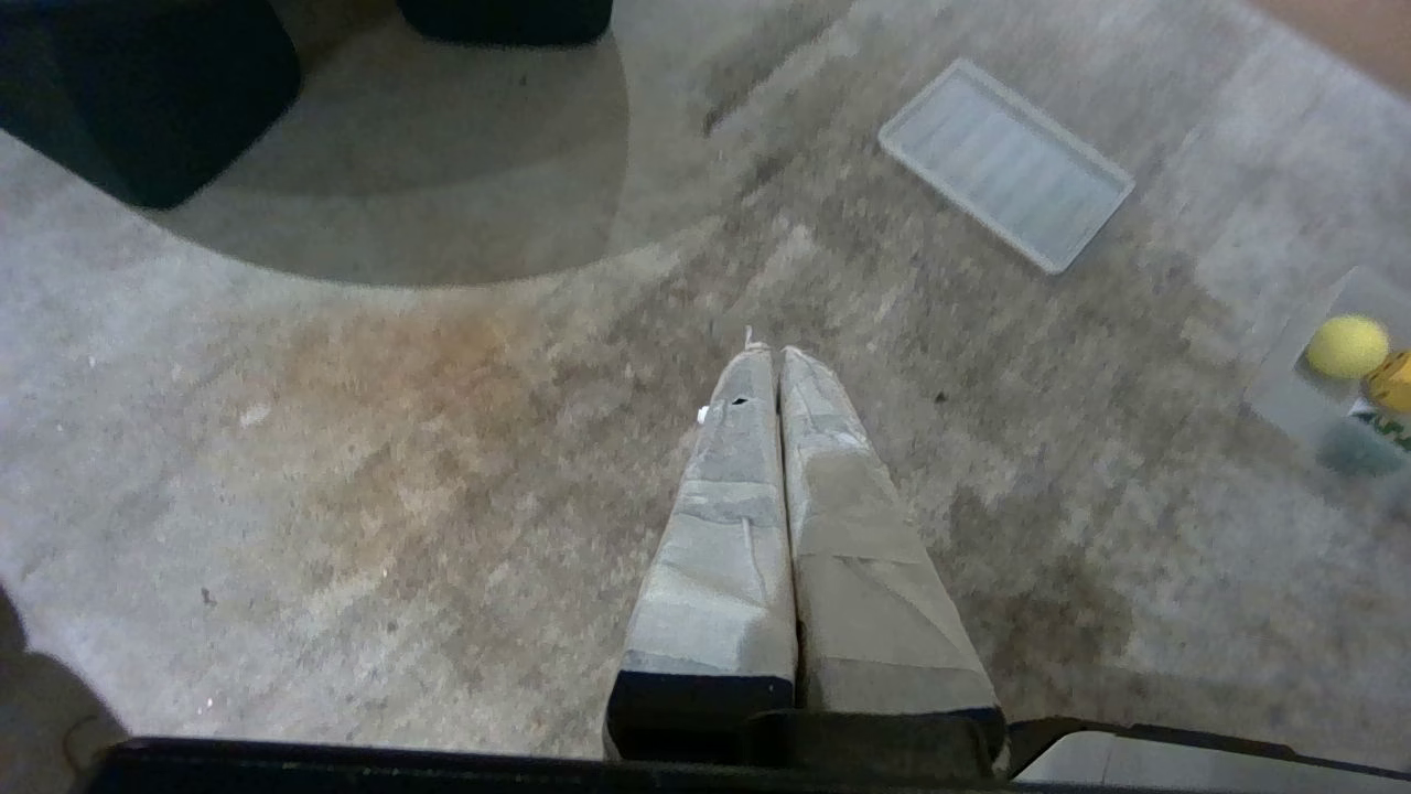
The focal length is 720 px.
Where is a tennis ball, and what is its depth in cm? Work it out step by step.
Location: (1349, 349)
Edge pixels: (1347, 315), (1347, 378)
Apparent span = 378 − 315 = 63 px
Physical span ≈ 6.7 cm
Depth = focal length × physical span ÷ apparent span = 720 × 6.7 ÷ 63 = 76.6 cm
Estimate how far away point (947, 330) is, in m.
0.775
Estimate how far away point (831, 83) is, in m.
0.889
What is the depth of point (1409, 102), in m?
0.950
